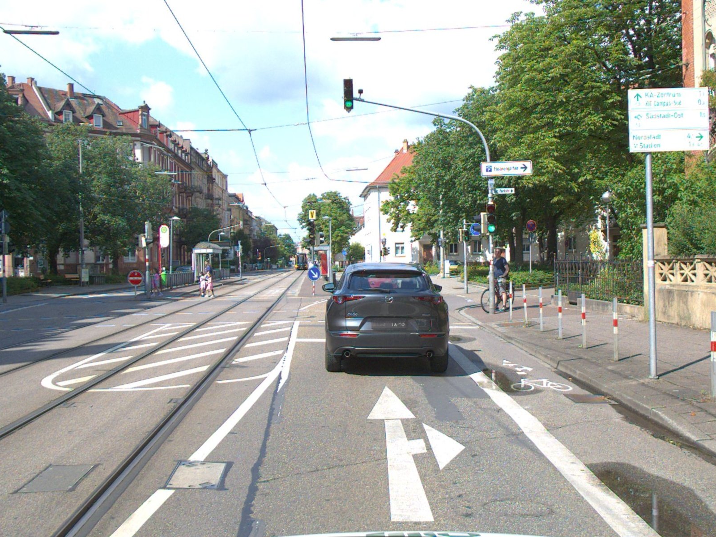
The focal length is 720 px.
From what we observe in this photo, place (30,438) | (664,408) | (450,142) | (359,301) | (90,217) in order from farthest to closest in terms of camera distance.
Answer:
1. (90,217)
2. (450,142)
3. (359,301)
4. (664,408)
5. (30,438)

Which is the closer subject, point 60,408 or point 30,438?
point 30,438

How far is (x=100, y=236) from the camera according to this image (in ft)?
194

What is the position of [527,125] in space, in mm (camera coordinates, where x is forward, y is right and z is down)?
(30976, 7319, -5879)

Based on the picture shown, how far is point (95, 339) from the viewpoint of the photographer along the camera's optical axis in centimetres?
1533

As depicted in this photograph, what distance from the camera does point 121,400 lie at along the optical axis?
8.28m

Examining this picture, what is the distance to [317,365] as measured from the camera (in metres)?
11.0

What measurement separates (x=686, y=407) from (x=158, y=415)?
5400 mm

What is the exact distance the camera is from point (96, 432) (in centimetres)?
663

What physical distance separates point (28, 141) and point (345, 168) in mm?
21937

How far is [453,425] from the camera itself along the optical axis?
6.89 metres

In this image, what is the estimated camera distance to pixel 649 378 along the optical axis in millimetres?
8925

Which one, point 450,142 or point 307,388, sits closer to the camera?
point 307,388

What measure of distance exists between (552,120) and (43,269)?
161 ft

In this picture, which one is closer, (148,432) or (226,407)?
(148,432)

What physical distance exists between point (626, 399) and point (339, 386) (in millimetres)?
3483

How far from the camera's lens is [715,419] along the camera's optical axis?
6863 millimetres

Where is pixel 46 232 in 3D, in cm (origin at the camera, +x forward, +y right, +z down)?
(4889, -2071, -233)

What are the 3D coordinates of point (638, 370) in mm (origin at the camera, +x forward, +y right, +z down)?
(9469, 3728, 1296)

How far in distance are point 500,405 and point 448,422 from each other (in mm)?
1036

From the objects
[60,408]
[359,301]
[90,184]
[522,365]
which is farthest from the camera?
[90,184]

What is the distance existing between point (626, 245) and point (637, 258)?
1.81 feet

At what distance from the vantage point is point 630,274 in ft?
59.0
